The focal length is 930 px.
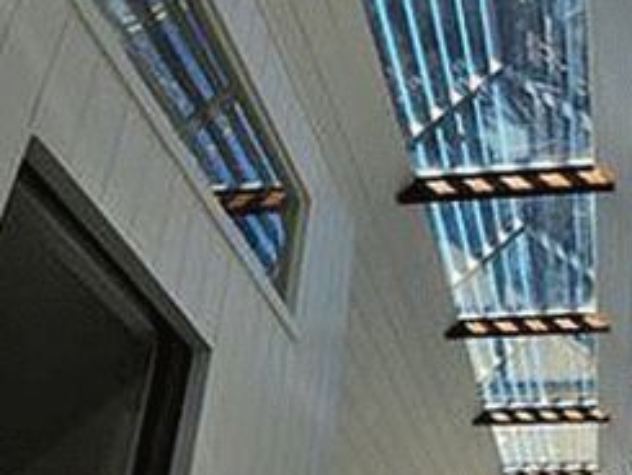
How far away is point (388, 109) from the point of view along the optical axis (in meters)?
3.52

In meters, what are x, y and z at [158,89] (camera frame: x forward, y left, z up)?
(2.17, 0.34, 0.33)

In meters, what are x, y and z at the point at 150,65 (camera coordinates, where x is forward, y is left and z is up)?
(2.18, 0.36, 0.38)

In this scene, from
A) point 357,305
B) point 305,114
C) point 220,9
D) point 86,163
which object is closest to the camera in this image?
point 86,163

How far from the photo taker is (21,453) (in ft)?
6.55

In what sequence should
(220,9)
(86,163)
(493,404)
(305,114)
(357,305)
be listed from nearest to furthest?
(86,163), (220,9), (305,114), (357,305), (493,404)

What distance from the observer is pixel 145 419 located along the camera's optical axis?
82.5 inches

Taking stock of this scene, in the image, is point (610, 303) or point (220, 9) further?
point (610, 303)

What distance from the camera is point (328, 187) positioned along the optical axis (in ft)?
11.4

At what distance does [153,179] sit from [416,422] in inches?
153

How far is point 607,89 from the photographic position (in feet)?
11.0

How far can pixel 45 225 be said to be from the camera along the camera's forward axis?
68.6 inches

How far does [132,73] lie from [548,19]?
183 centimetres

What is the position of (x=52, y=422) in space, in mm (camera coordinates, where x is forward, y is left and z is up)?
(2081, 547, -394)

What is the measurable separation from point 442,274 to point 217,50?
91.7 inches

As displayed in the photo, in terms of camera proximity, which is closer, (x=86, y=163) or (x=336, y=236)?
(x=86, y=163)

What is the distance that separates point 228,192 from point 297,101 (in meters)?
0.75

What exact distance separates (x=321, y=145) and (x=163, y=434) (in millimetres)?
1582

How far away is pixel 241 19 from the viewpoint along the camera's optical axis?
8.75ft

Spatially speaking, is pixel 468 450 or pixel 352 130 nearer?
pixel 352 130

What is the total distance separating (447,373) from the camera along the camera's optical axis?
5386 mm

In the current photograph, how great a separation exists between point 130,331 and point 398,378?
3188 mm

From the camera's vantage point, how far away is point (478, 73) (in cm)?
361
